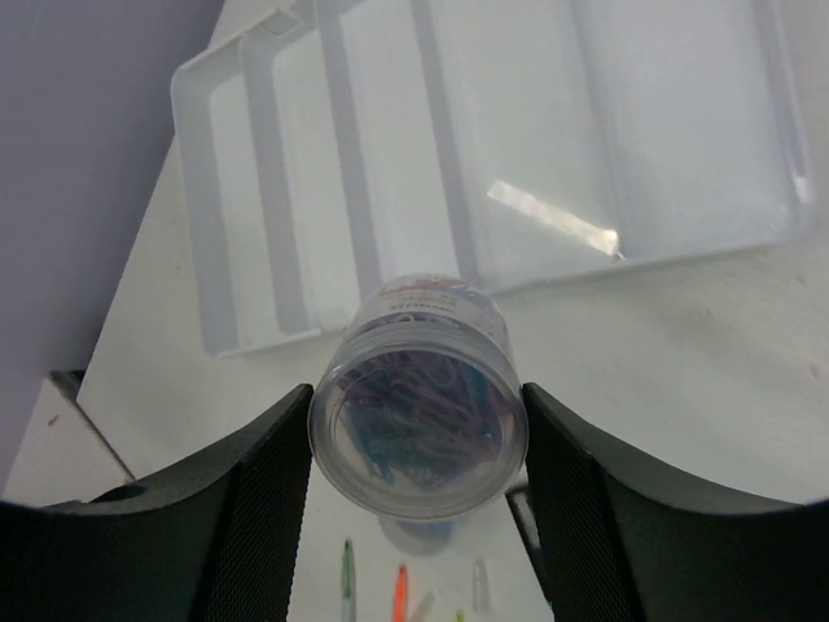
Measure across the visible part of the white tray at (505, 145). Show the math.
True span ≈ 46.4 cm
Opposite edges: (187, 192), (788, 72)
Apparent span = √((788 − 187)² + (192 − 72)²) = 613 px
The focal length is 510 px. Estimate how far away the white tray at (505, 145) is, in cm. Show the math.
Distance = focal length × true span ÷ apparent span = 510 × 46.4 ÷ 613 = 38.6 cm
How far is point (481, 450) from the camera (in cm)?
13.5
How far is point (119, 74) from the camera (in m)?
0.50
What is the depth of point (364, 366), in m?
0.13
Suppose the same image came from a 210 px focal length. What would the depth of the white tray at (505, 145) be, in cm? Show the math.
Distance = focal length × true span ÷ apparent span = 210 × 46.4 ÷ 613 = 15.9 cm
